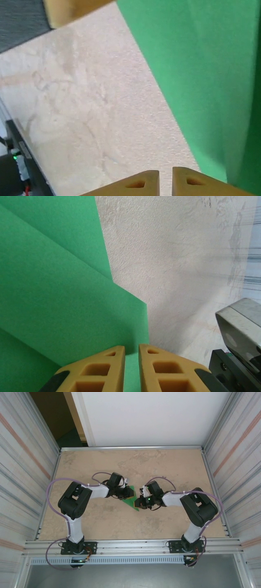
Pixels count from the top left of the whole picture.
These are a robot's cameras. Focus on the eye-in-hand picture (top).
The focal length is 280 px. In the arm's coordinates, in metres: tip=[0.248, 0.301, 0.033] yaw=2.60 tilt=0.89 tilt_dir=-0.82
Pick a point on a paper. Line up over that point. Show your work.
Paper: at (224, 52)
Where the gripper would land: (211, 159)
Offset right in the image ~ 0.007 m
Offset up in the image ~ 0.042 m
Image right, in the arm's axes = (cos(yaw), sin(yaw)) = (cos(2.60), sin(2.60)) = (-0.857, 0.516)
Image up, in the arm's axes = (-sin(yaw), cos(yaw)) = (-0.516, -0.857)
Move = offset right * image right + offset up * image up = 0.007 * (-0.857, 0.516) + 0.042 * (-0.516, -0.857) = (-0.028, -0.032) m
New position = tip + move = (0.248, 0.301) + (-0.028, -0.032) = (0.220, 0.269) m
Length of the move = sqrt((-0.028)**2 + (-0.032)**2) = 0.043 m
Lined up to begin with (within 0.02 m)? 0.043 >= 0.02, so no
